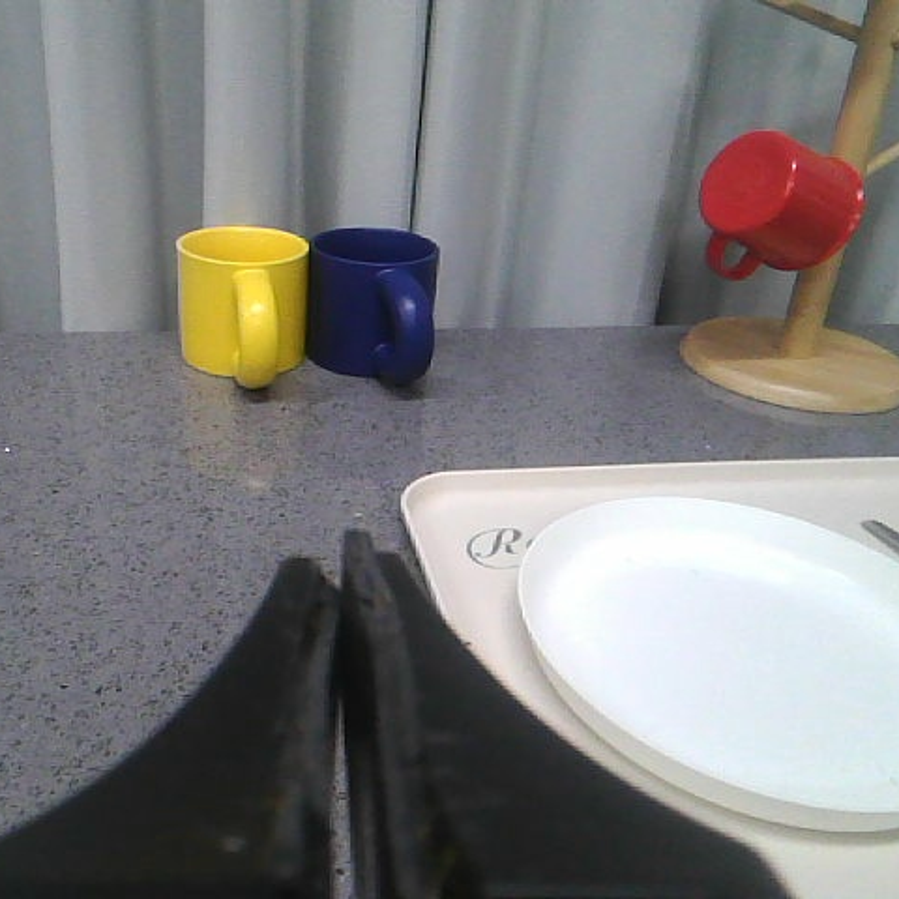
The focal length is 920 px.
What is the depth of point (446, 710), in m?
0.079
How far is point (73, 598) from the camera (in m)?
0.400
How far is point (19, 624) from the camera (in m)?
0.384
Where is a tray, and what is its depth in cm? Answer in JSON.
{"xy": [471, 519], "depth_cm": 47.1}
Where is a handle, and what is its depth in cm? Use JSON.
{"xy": [253, 360], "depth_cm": 57.2}
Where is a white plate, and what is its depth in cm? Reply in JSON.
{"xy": [740, 647], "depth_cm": 38.9}
